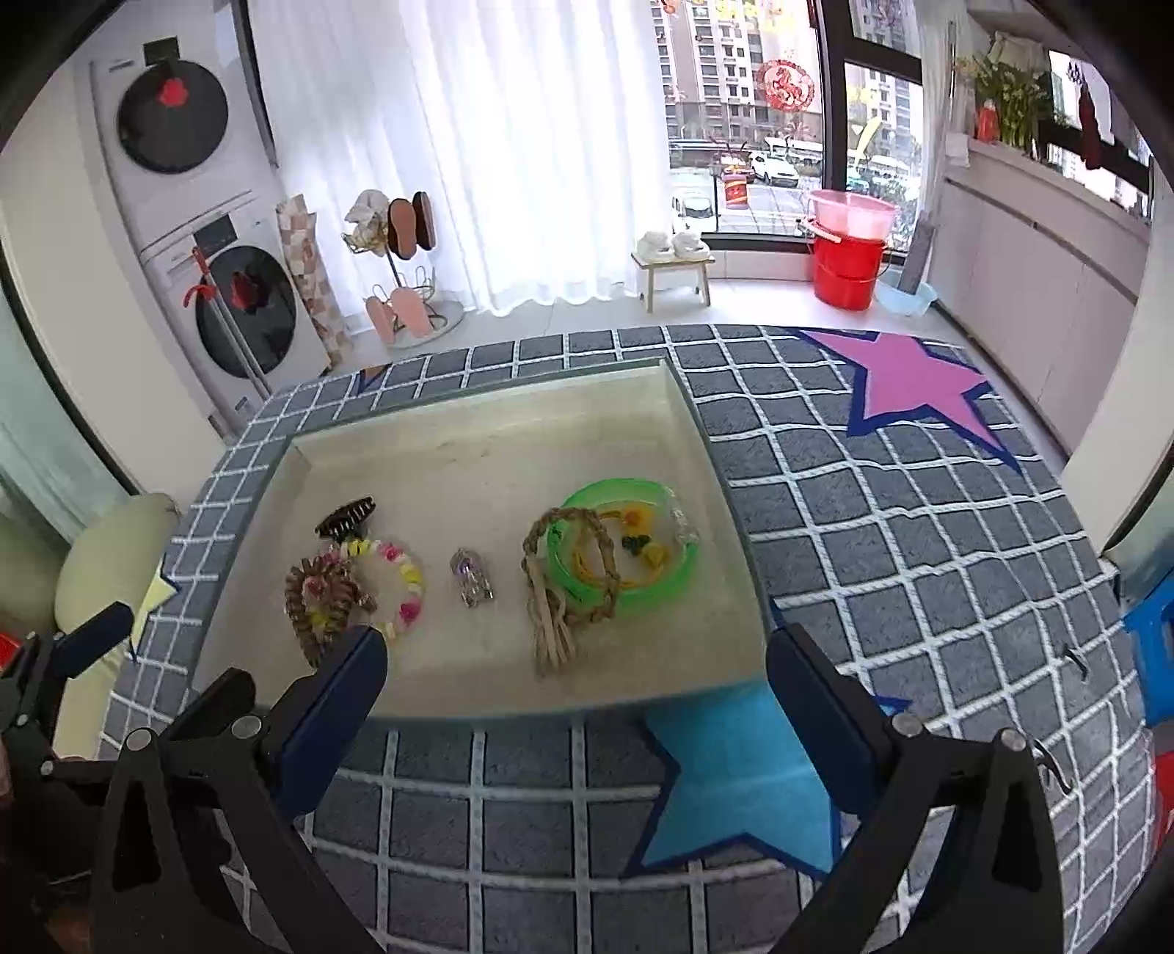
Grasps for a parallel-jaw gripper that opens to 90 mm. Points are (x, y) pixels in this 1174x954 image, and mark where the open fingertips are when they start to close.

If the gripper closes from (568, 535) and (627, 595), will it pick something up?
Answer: No

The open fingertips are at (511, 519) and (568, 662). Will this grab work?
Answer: No

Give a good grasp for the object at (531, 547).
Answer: [[557, 503], [653, 628]]

